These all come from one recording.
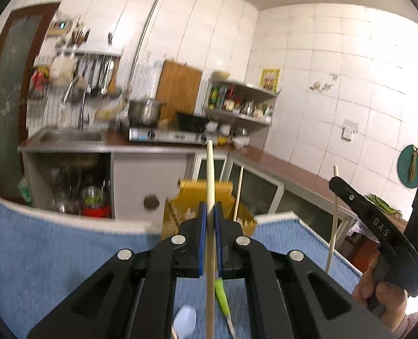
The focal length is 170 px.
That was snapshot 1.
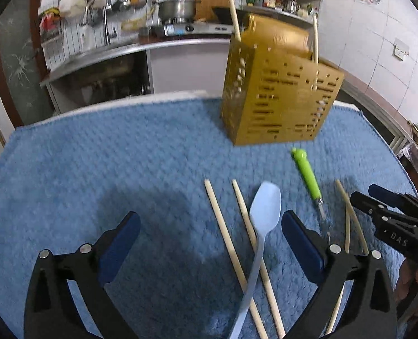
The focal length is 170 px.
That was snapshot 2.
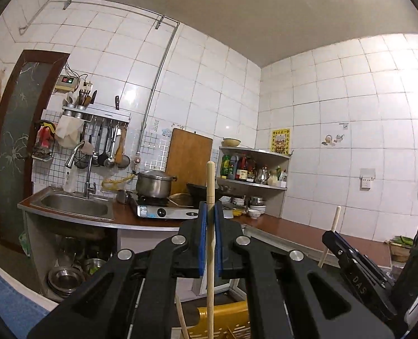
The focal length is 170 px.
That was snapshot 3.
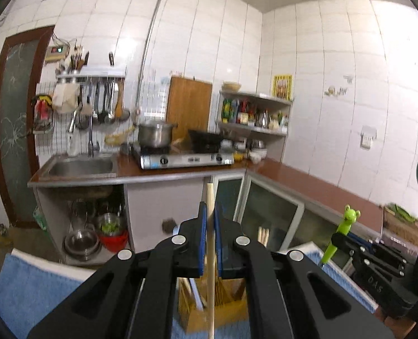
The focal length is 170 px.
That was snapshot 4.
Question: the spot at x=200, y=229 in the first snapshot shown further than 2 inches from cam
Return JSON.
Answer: {"result": true}

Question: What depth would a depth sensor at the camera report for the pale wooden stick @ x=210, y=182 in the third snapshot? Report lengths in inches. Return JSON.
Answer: {"result_in": 5.2}

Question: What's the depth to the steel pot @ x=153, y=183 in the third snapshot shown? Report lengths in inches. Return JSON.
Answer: {"result_in": 41.4}

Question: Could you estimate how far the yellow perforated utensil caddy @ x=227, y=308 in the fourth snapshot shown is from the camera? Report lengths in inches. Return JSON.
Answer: {"result_in": 8.0}

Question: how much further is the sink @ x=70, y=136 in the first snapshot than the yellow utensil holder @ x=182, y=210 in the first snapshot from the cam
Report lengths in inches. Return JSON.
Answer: {"result_in": 20.9}

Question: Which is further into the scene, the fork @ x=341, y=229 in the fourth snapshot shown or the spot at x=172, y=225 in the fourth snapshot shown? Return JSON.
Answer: {"result": "spot at x=172, y=225 in the fourth snapshot shown"}

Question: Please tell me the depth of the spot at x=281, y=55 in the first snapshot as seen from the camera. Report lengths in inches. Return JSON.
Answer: {"result_in": 58.7}

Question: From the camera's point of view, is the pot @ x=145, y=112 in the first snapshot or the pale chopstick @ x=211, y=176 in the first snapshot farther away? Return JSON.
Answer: {"result": "pot"}

